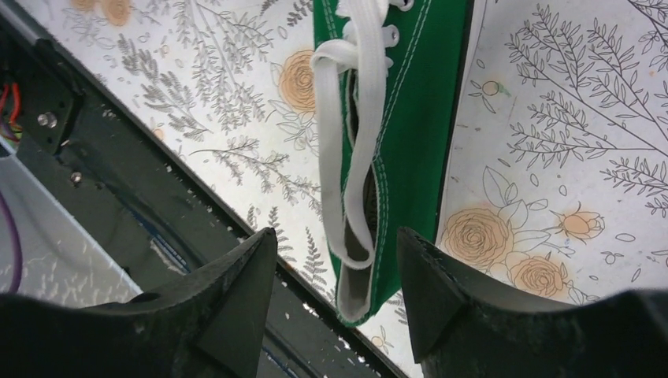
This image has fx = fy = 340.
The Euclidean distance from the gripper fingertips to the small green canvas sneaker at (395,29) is 0.098 m.
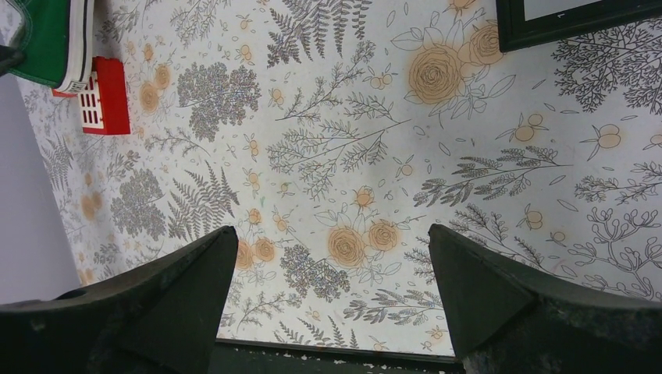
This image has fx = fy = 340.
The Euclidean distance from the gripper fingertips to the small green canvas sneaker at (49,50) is 0.448 m.
